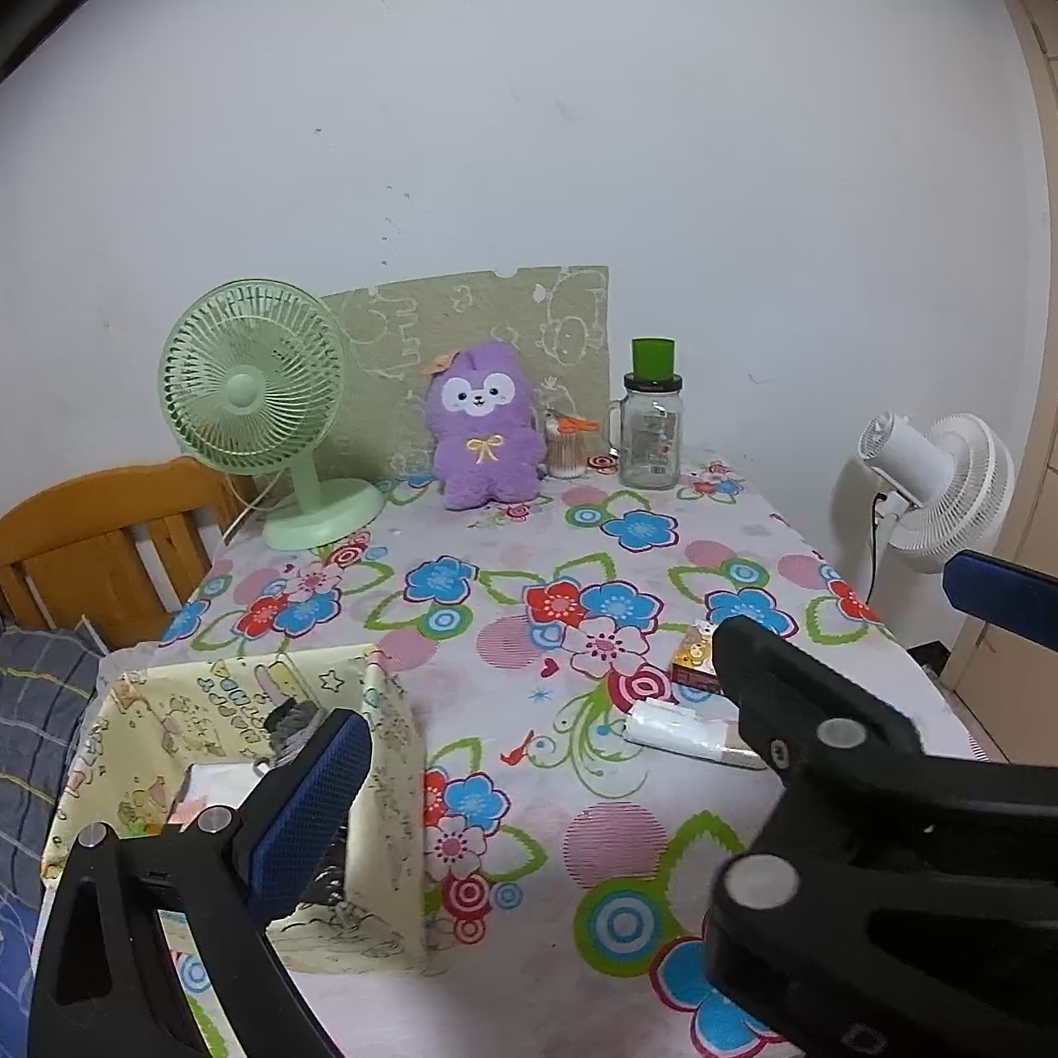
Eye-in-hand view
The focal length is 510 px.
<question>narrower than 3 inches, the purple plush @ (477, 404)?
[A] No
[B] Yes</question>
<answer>[A] No</answer>
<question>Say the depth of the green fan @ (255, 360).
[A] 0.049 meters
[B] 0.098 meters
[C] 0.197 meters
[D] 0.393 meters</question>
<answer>[D] 0.393 meters</answer>
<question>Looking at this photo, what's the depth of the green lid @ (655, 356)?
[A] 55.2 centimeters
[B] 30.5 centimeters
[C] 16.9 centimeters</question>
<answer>[A] 55.2 centimeters</answer>
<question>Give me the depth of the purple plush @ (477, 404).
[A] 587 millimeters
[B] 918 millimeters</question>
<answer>[A] 587 millimeters</answer>
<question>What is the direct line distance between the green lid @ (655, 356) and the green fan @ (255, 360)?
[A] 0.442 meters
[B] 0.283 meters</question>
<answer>[A] 0.442 meters</answer>
